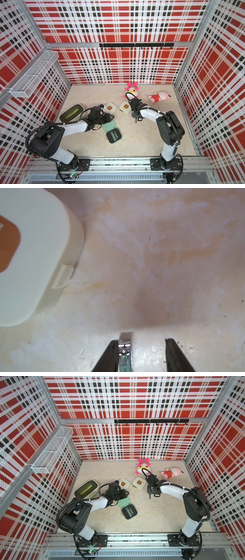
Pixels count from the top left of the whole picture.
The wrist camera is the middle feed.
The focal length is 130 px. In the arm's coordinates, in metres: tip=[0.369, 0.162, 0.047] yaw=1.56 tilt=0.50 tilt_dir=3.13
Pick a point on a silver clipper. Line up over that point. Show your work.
Silver clipper: at (125, 363)
Going straight down, the gripper lands at: (140, 332)
Offset right in the picture ~ -0.017 m
Offset up in the picture ~ -0.029 m
Picture right, in the arm's axes = (cos(yaw), sin(yaw)) = (cos(1.56), sin(1.56)) = (0.011, 1.000)
Picture up, in the arm's axes = (-sin(yaw), cos(yaw)) = (-1.000, 0.011)
Move = offset right * picture right + offset up * picture up = -0.017 * (0.011, 1.000) + (-0.029) * (-1.000, 0.011) = (0.029, -0.017) m
Goal = tip + move = (0.369, 0.162) + (0.029, -0.017) = (0.398, 0.145) m
Length of the move = sqrt(0.029**2 + (-0.017)**2) = 0.034 m
Lined up before moving (within 0.02 m)? 0.034 >= 0.02, so no
